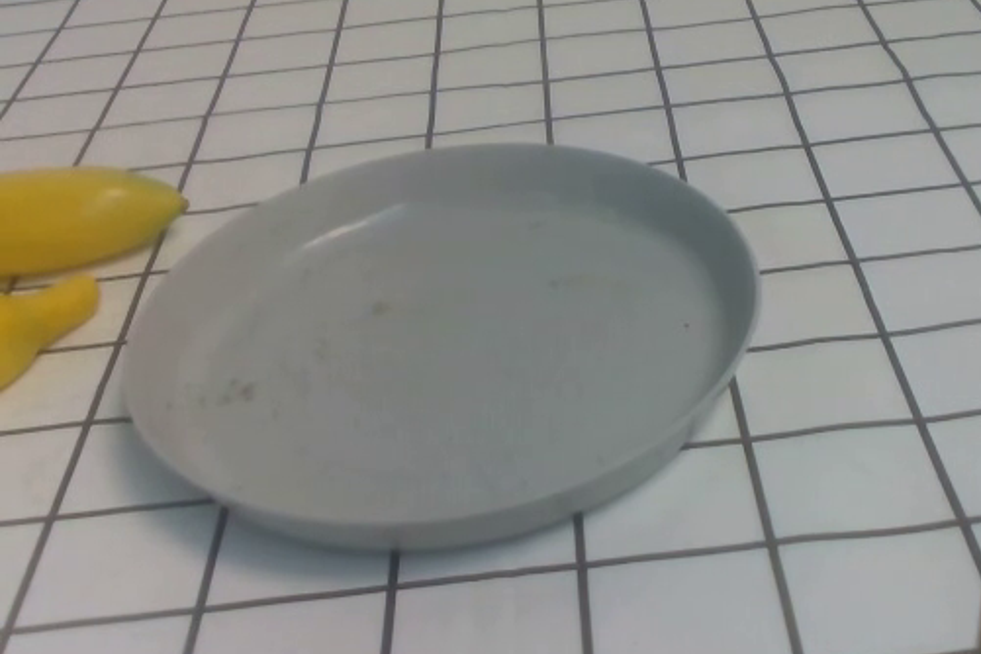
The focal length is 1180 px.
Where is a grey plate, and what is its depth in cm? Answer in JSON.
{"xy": [433, 349], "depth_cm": 36.6}
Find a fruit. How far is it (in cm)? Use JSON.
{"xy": [67, 218], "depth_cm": 40.5}
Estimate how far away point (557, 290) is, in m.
0.384
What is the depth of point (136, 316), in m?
0.359
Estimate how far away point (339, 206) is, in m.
0.414
